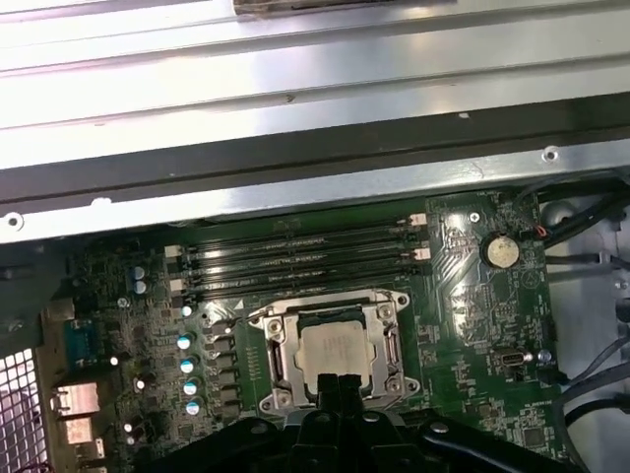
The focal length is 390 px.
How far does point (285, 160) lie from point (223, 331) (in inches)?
6.63

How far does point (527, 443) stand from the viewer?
0.250 m

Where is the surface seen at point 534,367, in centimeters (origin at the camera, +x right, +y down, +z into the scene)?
(14.3, 8.1, 25.0)

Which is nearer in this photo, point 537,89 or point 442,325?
point 442,325

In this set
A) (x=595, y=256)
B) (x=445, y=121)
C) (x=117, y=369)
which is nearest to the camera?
(x=445, y=121)

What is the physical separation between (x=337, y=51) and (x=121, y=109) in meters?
0.156

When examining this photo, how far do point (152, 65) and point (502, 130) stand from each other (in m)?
0.253

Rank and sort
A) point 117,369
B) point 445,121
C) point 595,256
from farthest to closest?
1. point 595,256
2. point 117,369
3. point 445,121

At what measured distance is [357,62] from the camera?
273 millimetres

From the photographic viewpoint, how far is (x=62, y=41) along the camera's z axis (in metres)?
0.267

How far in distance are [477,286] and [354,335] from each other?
0.280 feet

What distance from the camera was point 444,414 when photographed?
249 mm

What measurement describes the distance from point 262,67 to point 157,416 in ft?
0.796

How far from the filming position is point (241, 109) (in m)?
0.275

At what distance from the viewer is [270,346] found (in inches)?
9.56

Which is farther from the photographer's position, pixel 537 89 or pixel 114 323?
pixel 537 89

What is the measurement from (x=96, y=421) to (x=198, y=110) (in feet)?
0.680

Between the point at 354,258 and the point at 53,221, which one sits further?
the point at 354,258

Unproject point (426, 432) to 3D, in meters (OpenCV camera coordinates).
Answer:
(0.031, 0.052, 0.105)

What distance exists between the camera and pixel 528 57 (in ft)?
0.892

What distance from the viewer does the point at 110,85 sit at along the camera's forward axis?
0.883ft

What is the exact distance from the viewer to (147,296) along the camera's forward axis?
24.7 cm

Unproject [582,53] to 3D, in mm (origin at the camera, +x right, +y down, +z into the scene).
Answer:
(189, -131, 271)
